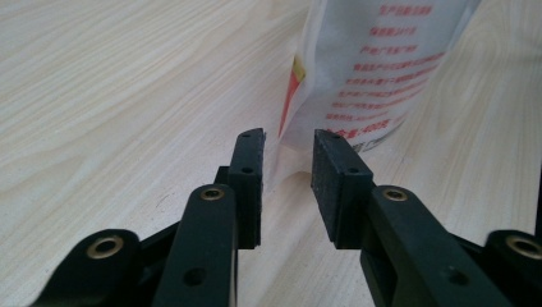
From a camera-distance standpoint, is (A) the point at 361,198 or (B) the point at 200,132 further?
(B) the point at 200,132

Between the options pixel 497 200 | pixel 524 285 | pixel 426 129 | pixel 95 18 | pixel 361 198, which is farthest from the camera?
pixel 95 18

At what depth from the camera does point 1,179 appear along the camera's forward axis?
0.153 m

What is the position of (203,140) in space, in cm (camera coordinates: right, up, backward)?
(-4.3, 0.9, -17.8)

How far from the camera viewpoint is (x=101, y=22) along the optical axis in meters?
0.247

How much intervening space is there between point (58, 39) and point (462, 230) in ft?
1.065

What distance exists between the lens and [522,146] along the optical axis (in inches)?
7.63

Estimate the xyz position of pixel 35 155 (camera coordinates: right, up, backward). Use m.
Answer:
(-0.140, -0.001, -0.163)

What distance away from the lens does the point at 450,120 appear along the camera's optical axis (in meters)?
0.204

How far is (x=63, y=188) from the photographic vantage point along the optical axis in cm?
15.2

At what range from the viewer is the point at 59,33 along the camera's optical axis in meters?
0.233

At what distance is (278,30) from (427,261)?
0.813ft

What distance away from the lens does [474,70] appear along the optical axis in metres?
0.242

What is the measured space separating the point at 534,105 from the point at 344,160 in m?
0.233

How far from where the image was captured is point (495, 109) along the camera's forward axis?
0.705ft

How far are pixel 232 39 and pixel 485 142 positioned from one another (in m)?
0.214

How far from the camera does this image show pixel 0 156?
0.161m

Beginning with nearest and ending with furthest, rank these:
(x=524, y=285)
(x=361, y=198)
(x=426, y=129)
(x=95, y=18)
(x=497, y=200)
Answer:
1. (x=524, y=285)
2. (x=361, y=198)
3. (x=497, y=200)
4. (x=426, y=129)
5. (x=95, y=18)

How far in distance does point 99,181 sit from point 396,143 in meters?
0.187

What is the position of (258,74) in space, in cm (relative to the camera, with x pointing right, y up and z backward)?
(-1.0, 6.2, -21.9)

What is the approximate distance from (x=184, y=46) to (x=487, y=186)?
0.801ft

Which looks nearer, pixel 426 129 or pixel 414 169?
pixel 414 169

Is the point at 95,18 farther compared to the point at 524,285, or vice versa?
the point at 95,18
